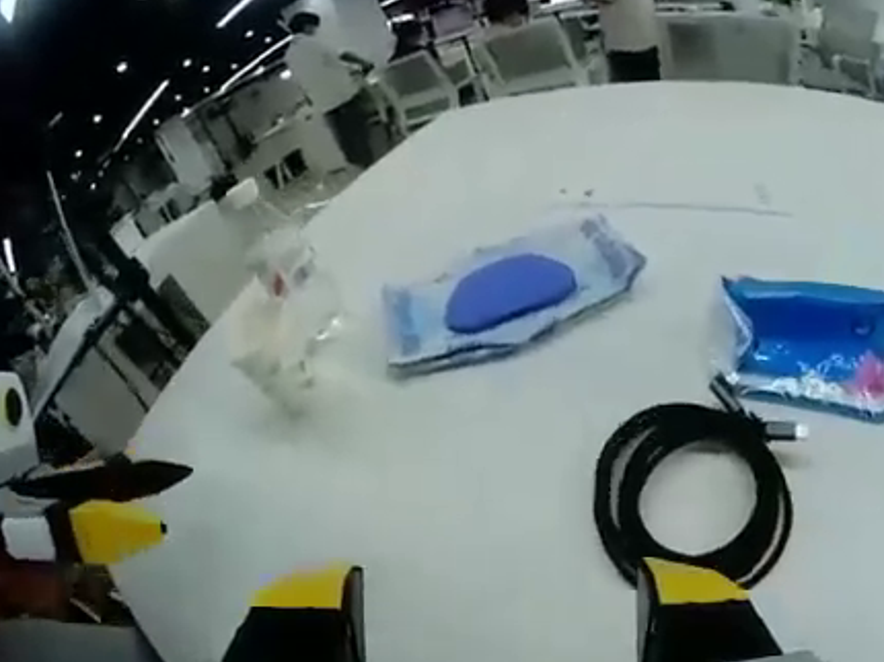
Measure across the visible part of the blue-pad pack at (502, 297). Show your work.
Physical span: about 21.0 cm
Endpoints: (390, 343), (632, 246)
Apparent span = sqrt((632 - 390)^2 + (343 - 246)^2) = 261 px
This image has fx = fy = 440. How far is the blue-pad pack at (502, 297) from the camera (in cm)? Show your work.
Distance = focal length * physical span / apparent span = 440 * 21.0 / 261 = 35.4 cm
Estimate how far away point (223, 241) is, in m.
1.666
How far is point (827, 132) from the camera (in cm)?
42.7
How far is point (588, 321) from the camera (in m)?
0.318
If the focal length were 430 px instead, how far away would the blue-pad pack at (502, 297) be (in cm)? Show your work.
Distance = focal length * physical span / apparent span = 430 * 21.0 / 261 = 34.6 cm
